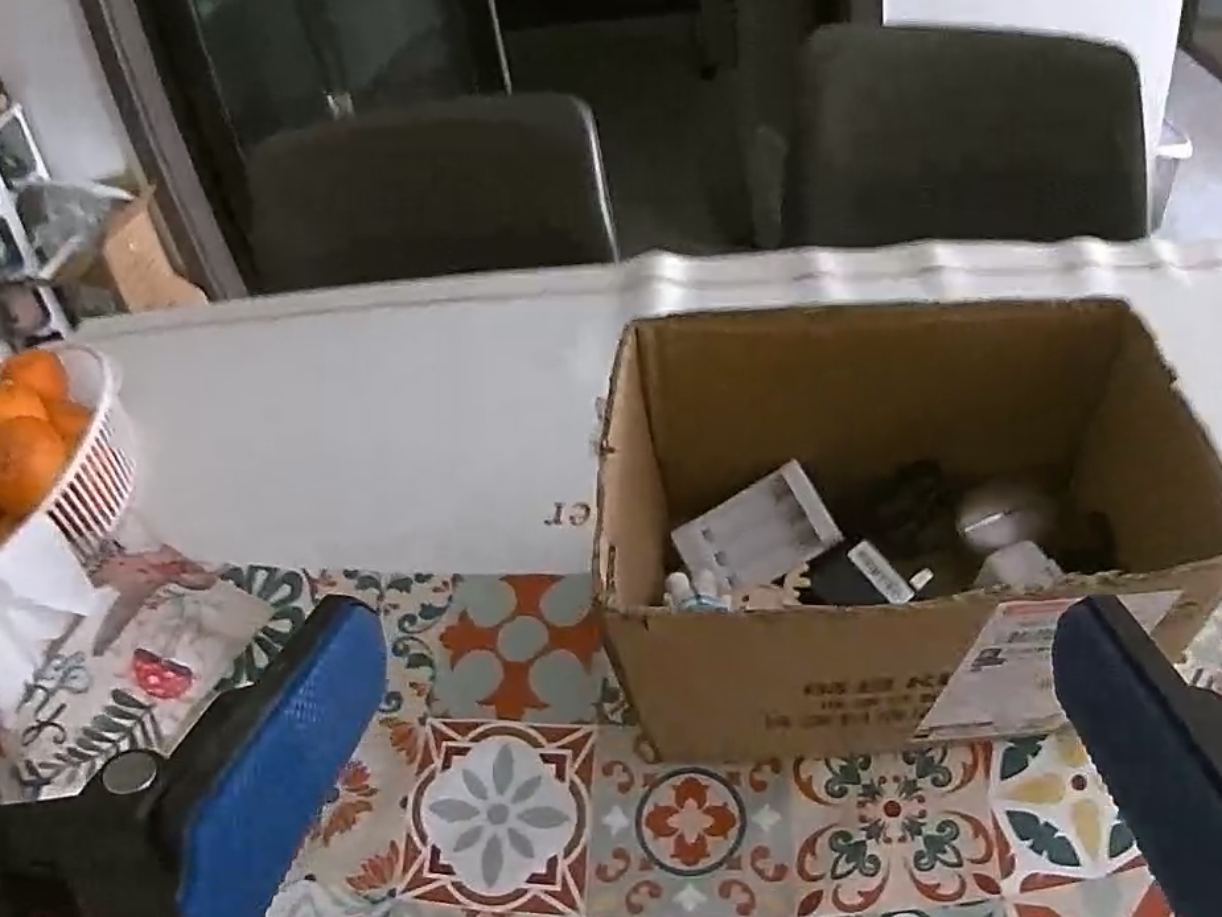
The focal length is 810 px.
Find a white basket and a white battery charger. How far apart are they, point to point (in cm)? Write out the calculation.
White basket: pixel (77, 482), depth ~ 43.2 cm
White battery charger: pixel (756, 523), depth ~ 40.1 cm
Gap in the image plane ~ 46.5 cm
Depth gap = 43.2 - 40.1 = 3.1 cm
Distance = sqrt(gap in the image plane**2 + depth gap**2) = sqrt(46.5**2 + 3.1**2) = 46.6 cm
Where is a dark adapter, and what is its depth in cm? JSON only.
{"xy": [867, 571], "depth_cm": 38.5}
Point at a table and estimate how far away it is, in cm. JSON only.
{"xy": [359, 399], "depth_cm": 56.7}
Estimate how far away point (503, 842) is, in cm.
32.8
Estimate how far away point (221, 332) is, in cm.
65.0
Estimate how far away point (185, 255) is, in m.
1.618
